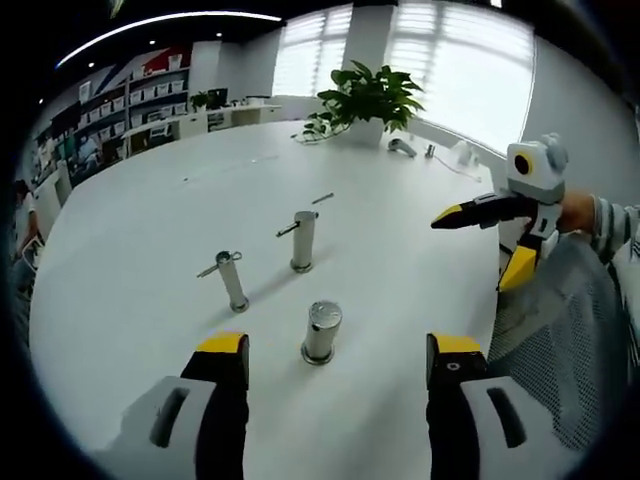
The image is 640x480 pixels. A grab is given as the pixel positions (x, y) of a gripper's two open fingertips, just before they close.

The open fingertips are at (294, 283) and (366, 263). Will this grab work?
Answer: No

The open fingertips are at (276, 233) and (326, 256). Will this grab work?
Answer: Yes

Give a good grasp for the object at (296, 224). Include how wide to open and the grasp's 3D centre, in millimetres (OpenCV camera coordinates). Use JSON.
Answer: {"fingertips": [[288, 236], [315, 248]], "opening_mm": 33, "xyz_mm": [-32, -2, 210]}

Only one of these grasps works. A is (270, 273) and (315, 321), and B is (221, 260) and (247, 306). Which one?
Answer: B

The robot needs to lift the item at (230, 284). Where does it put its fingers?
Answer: [[181, 295], [272, 271]]

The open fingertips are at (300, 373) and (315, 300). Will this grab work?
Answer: Yes

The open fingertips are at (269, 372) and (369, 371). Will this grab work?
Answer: No

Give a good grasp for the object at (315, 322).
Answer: [[274, 332], [365, 337]]

